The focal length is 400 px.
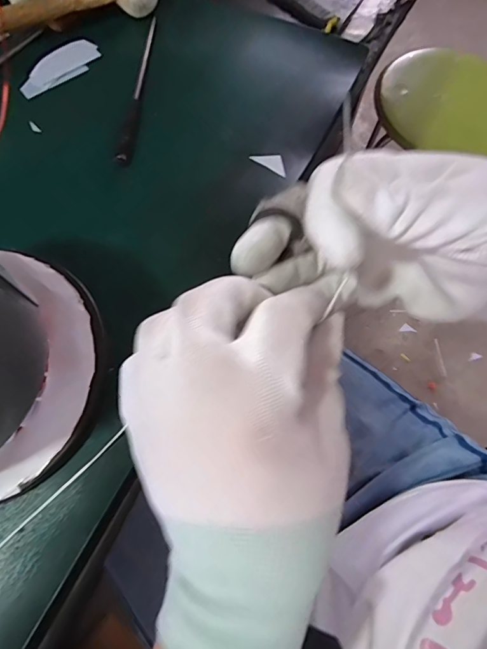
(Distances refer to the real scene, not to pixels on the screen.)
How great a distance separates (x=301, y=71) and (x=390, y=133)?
507mm

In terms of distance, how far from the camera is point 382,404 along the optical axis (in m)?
0.476

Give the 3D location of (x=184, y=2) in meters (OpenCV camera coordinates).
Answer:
(-0.071, -0.382, 0.471)

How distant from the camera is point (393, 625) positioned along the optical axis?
261 mm

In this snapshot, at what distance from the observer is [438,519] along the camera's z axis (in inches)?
13.89

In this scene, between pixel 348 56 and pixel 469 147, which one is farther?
pixel 469 147

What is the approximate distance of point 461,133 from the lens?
2.826ft

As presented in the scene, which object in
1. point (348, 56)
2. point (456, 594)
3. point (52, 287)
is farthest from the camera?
point (348, 56)

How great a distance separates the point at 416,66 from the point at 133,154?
798 millimetres

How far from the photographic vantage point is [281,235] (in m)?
0.190

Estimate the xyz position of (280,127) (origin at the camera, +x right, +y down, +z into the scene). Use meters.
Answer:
(0.037, -0.197, 0.397)

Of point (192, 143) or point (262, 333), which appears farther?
point (192, 143)

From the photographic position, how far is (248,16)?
46.8cm

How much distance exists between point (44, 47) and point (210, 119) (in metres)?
0.212

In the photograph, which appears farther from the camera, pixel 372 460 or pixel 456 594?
pixel 372 460

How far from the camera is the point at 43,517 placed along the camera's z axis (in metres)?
0.273

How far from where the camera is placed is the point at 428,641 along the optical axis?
241 millimetres

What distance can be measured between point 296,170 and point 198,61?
18.1 cm

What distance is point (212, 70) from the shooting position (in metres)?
0.427

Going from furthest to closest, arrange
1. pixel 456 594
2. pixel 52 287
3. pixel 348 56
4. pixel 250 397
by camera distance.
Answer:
1. pixel 348 56
2. pixel 52 287
3. pixel 456 594
4. pixel 250 397

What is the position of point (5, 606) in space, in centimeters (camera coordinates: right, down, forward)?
(-15.0, 17.7, 25.0)

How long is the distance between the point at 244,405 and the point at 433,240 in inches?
4.04

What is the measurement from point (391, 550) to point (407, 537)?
1.9 centimetres
